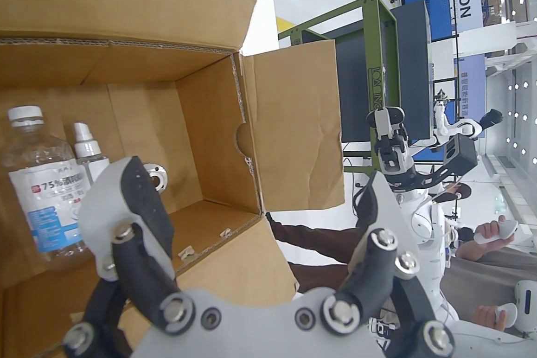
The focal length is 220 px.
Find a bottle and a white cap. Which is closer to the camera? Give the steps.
Bottle: at (47, 178), depth ~ 21.5 cm
White cap: at (86, 147), depth ~ 27.0 cm
Compare the depths: 21.5 < 27.0
Closer: bottle
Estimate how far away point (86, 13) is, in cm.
15.5
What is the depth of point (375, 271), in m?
0.070
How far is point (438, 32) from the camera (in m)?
3.863
